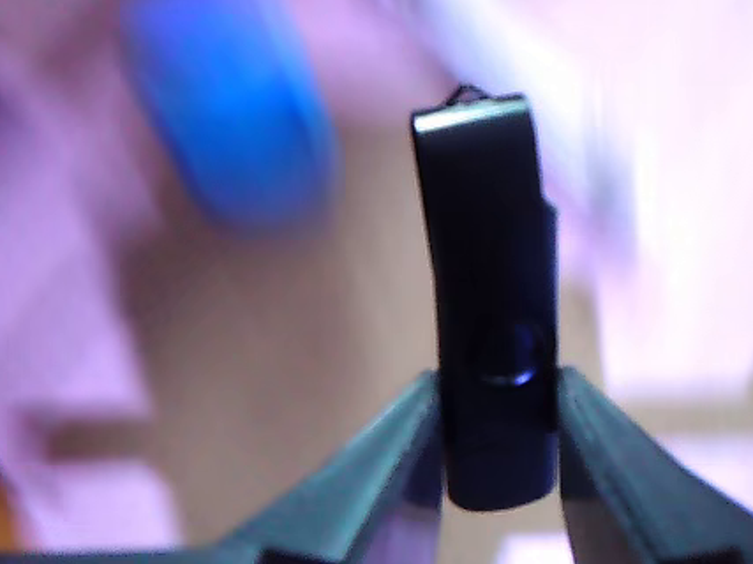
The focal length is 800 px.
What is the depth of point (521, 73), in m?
0.227
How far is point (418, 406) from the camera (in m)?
0.115
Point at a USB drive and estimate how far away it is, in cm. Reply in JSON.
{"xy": [487, 300], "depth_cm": 11.4}
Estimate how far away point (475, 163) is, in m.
0.108
